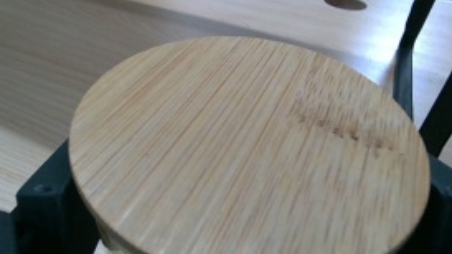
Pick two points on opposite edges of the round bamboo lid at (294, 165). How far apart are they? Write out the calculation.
Real size: about 5.4 cm
Endpoints: (71, 165), (428, 165)
Size in the image = 428 - 71 = 357 px
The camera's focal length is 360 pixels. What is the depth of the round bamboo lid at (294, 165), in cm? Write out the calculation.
Depth = focal length * real size / size in the image = 360 * 5.4 / 357 = 5.4 cm
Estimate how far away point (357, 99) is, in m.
0.07
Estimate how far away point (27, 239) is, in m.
0.07
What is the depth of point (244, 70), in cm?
7.0
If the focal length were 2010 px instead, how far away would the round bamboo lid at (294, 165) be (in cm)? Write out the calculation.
Depth = focal length * real size / size in the image = 2010 * 5.4 / 357 = 30.4 cm
